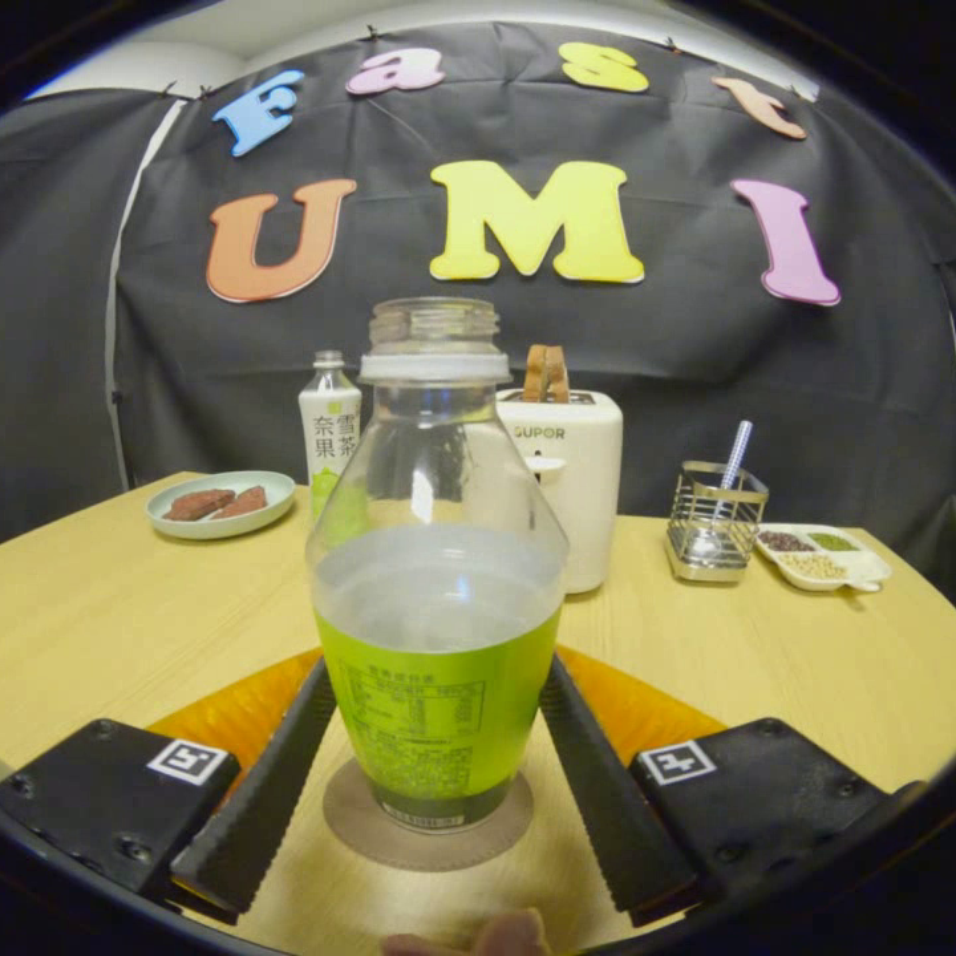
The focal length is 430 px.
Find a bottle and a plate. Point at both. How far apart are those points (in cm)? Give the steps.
Bottle: pixel (438, 539), depth ≈ 9.1 cm
Plate: pixel (202, 529), depth ≈ 40.5 cm
Offset across the image ≈ 25.9 cm
Depth offset = 40.5 - 9.1 = 31.4 cm
Total distance = sqrt(offset across the image^2 + depth offset^2) = sqrt(25.9^2 + 31.4^2) = 40.7 cm
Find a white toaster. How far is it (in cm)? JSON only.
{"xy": [568, 436], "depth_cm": 28.9}
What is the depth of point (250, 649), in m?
0.26
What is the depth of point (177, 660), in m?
0.23
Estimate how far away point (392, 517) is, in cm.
9.2
